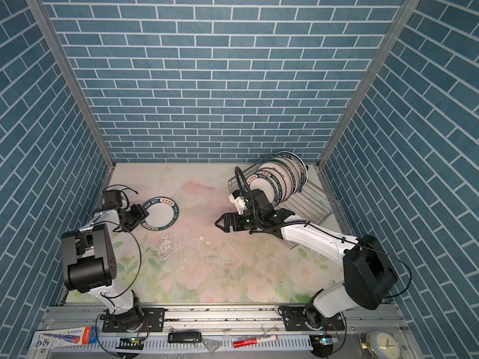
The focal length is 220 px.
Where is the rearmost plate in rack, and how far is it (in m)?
(288, 152), 1.006 m
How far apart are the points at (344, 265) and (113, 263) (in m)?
0.506
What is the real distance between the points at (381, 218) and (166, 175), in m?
0.973
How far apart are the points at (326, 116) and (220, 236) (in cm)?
75.7
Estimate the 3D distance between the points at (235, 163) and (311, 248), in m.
0.754
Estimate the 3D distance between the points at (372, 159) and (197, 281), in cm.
84.9
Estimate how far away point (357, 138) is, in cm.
98.1
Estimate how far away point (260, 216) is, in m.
0.679
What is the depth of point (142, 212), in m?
0.872
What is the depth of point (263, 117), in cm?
104.5
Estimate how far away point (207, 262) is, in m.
0.882
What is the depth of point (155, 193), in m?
1.102
